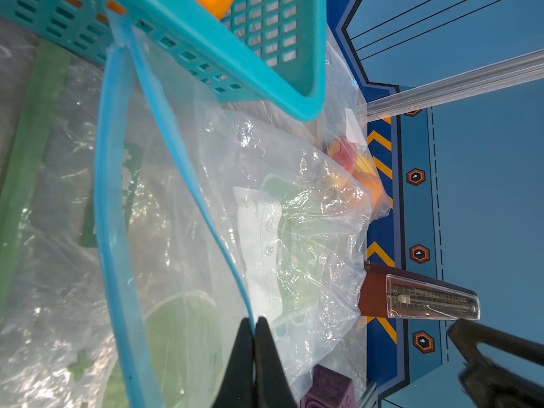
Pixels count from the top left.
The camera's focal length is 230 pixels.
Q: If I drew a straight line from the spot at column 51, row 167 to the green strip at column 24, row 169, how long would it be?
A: 0.011 m
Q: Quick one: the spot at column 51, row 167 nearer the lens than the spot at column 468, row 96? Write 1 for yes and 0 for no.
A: 1
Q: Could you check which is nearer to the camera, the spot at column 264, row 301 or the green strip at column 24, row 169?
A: the green strip at column 24, row 169
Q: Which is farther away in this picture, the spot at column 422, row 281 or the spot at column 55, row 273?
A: the spot at column 422, row 281
